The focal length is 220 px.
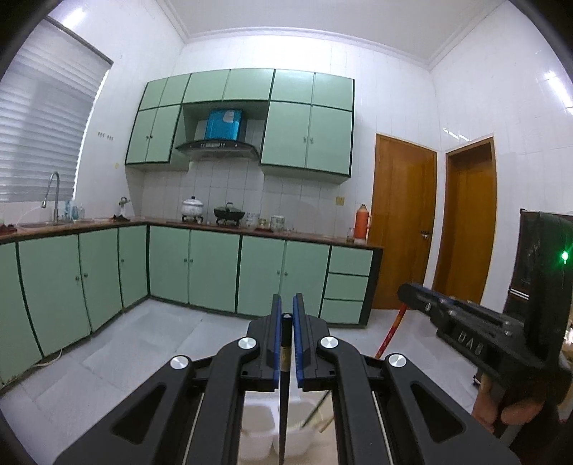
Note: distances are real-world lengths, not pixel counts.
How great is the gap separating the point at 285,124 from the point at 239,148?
1.485ft

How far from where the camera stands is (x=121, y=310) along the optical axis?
1.407 m

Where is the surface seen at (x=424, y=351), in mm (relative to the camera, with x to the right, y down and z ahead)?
(1166, 919, 1437)

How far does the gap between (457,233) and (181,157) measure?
10.532 ft

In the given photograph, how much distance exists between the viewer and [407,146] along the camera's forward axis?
2.153m

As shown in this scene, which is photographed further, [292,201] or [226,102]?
[292,201]

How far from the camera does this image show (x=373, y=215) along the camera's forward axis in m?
2.270

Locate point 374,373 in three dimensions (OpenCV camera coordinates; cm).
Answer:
(3.2, 4.8, 6.6)

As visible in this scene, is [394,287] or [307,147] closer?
[307,147]

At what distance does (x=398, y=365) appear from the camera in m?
0.060

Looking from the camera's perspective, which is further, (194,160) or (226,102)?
(194,160)

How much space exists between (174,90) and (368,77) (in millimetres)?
2292

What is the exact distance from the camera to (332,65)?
6.622 ft

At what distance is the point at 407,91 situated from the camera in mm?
2043

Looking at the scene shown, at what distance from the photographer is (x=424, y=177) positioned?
7.210 feet

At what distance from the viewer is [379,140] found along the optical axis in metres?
2.153

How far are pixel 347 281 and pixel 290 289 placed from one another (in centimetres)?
49.1
